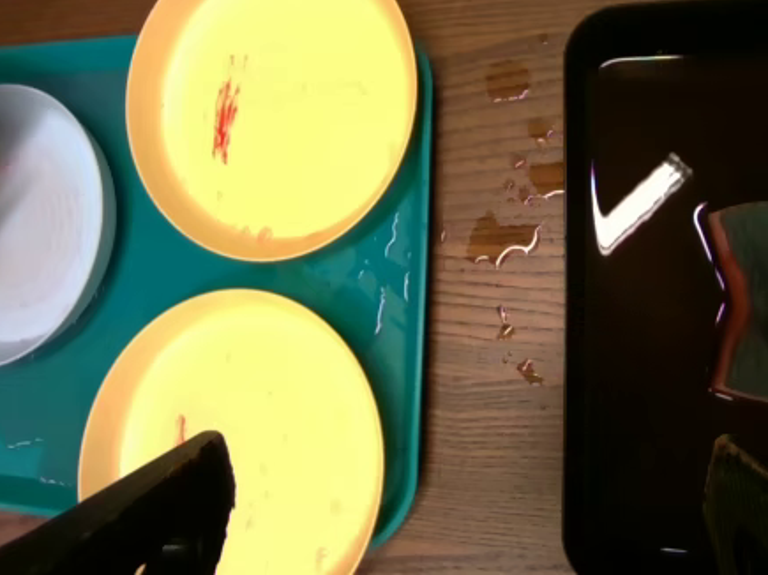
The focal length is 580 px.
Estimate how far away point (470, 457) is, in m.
0.308
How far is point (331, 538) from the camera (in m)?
0.306
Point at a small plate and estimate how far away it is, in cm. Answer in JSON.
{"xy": [9, 216], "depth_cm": 38.9}
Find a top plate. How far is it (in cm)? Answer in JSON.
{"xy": [272, 83], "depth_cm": 34.2}
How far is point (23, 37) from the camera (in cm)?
41.0
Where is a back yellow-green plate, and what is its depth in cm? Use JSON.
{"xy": [237, 365], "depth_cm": 33.4}
